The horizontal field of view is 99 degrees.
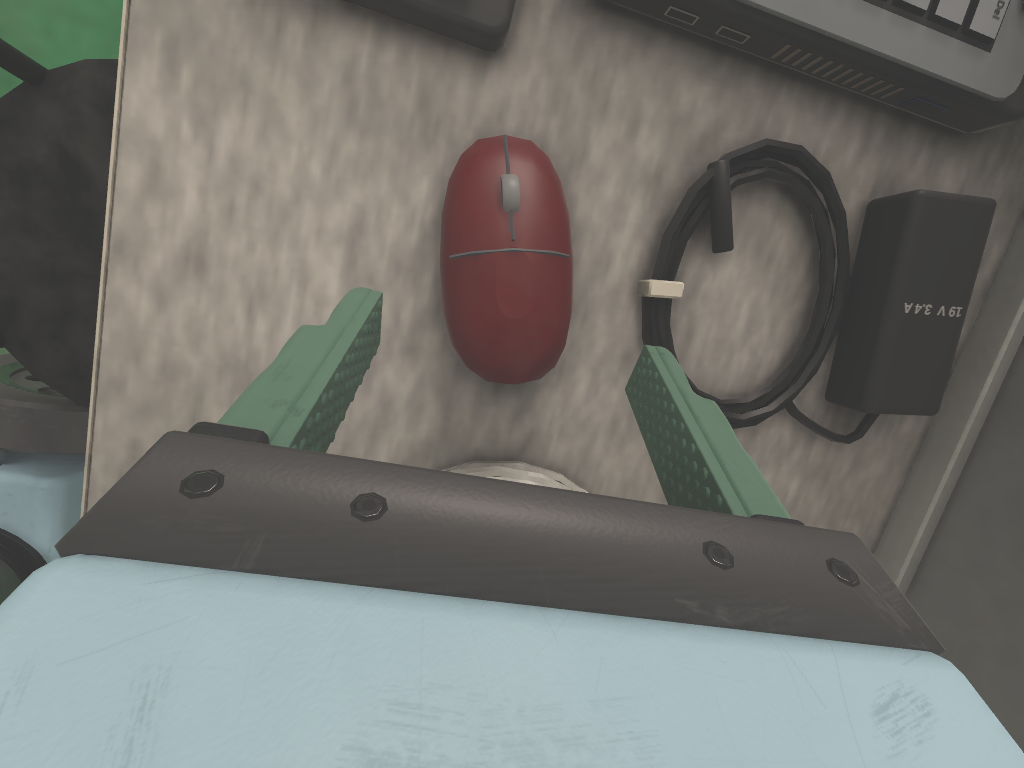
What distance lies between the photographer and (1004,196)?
0.241 metres

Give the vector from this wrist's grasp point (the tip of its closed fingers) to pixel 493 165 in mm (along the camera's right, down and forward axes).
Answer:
(-8, -79, 35)

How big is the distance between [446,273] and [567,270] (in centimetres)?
5.3

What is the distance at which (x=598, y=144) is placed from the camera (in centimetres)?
21.0

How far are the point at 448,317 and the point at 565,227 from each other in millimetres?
65

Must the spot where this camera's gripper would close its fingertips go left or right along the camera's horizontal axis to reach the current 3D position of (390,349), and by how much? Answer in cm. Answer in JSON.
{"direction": "left", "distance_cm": 6.0}

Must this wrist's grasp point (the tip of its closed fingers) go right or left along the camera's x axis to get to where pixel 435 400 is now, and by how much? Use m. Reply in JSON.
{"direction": "left", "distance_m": 0.040}

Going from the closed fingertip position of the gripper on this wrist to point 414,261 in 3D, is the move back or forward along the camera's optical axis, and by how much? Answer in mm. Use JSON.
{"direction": "forward", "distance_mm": 58}

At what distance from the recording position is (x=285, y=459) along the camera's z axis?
2.42 inches

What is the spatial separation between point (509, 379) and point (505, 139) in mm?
105

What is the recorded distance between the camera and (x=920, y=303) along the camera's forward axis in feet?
0.709

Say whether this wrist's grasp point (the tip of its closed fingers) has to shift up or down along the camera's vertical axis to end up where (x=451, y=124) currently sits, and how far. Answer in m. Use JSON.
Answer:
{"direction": "up", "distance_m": 0.104}

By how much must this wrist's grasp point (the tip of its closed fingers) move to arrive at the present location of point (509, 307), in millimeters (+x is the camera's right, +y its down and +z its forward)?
(-1, -18, 31)

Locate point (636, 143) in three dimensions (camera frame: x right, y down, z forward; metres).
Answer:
(0.060, -0.116, 0.212)

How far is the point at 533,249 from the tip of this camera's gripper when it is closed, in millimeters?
53

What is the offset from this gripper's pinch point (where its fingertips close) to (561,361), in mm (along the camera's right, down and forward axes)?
(26, 2, 78)

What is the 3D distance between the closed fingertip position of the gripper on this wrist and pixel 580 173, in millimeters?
111

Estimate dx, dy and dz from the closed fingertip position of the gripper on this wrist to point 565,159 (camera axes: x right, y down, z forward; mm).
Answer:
(25, -93, 57)

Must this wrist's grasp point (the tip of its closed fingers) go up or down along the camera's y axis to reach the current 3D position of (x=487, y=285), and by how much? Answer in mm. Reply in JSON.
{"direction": "up", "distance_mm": 27}

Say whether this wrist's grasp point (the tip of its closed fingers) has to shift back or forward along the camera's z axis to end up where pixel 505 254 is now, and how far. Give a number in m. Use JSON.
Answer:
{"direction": "forward", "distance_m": 0.029}
